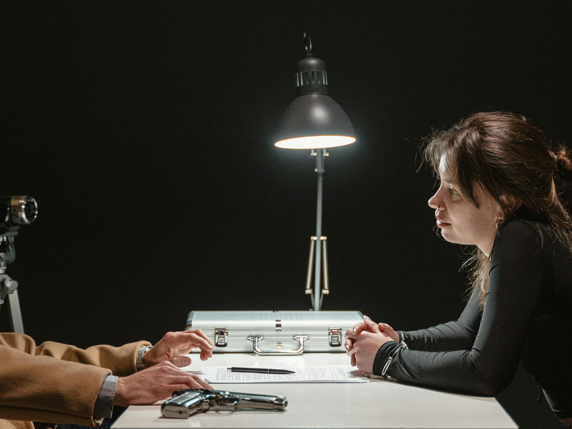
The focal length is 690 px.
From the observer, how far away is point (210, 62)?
9.04 ft

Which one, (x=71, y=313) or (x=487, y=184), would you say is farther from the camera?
(x=71, y=313)

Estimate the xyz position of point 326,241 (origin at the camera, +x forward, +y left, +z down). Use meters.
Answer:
(2.59, -0.15, 0.10)

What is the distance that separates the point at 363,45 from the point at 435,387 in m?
1.61

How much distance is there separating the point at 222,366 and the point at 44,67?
1.58 m

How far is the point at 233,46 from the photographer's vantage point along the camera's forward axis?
9.03ft

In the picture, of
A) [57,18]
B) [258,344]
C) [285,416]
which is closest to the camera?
[285,416]

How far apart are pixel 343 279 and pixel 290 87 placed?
806 millimetres

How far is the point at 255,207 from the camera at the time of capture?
9.16 feet

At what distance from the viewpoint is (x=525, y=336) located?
1471mm

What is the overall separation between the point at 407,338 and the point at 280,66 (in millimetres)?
1309

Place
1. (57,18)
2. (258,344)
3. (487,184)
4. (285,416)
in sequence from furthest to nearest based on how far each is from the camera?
(57,18) → (258,344) → (487,184) → (285,416)

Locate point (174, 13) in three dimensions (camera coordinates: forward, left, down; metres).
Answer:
(2.74, 0.45, -0.81)

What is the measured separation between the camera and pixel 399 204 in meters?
2.80

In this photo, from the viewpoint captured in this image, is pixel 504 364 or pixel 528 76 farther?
pixel 528 76

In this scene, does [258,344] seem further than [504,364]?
Yes

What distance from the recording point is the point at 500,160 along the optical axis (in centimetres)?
159

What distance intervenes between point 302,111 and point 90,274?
1167 mm

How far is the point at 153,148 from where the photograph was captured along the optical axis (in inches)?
109

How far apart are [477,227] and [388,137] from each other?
116 centimetres

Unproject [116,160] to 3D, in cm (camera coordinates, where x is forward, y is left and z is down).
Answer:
(276, 69, -22)

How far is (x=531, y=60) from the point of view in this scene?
276cm

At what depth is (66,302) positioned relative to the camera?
2776 mm
